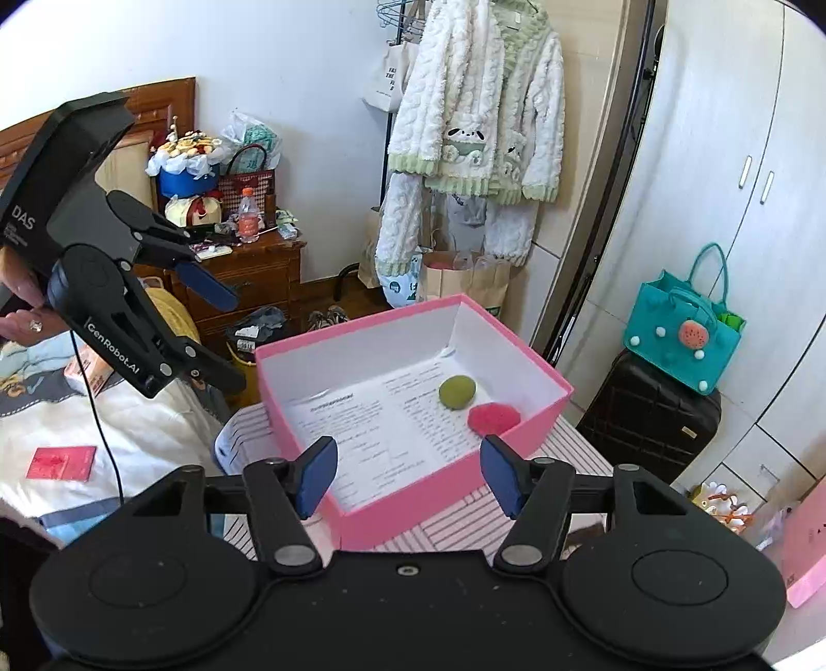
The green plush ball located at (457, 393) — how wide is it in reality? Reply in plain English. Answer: Best guess: 5.0 centimeters.
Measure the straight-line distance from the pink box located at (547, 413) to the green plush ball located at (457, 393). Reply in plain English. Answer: Straight line: 13.2 centimeters.
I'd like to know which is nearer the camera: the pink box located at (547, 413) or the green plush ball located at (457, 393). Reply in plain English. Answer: It's the pink box.
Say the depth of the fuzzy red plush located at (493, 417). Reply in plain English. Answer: It's roughly 45.4 centimeters from the lens.
